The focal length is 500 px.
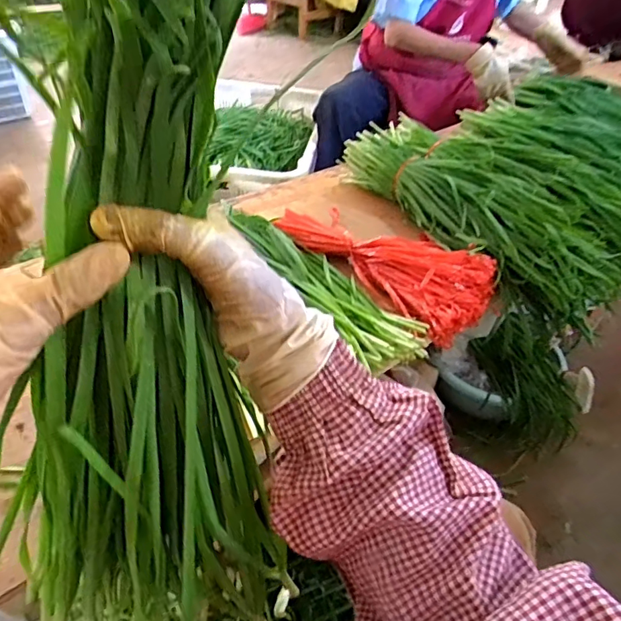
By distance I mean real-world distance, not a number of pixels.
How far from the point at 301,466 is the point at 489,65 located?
113.9 centimetres

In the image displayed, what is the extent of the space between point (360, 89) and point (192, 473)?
119.6 cm

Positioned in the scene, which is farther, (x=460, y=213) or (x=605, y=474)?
(x=605, y=474)

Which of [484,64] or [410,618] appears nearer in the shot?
[410,618]

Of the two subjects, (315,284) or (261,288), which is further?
(315,284)

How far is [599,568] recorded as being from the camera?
1127 millimetres

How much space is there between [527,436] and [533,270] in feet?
1.51

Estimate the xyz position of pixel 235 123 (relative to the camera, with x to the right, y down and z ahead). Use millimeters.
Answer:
(-206, -505, 1367)

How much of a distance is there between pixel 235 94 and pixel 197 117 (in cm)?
147.3

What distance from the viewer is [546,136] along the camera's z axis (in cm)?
100.0

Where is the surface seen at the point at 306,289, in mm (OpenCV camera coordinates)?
(-6, -24, 596)

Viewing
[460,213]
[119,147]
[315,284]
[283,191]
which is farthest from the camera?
[283,191]

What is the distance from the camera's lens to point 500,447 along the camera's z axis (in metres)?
1.03

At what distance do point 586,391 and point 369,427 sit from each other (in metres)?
0.86

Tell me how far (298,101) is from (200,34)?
1.46 metres

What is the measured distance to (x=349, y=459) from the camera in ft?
0.87

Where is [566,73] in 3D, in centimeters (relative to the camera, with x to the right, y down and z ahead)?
(61.8, -57.1, 125.7)

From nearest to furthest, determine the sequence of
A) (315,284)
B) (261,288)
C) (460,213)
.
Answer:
(261,288), (315,284), (460,213)

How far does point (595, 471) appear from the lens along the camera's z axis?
1064 mm

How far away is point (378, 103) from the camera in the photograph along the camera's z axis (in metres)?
1.32

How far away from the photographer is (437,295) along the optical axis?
25.74 inches

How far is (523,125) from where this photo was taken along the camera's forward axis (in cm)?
102.3

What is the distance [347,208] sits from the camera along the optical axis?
0.89m
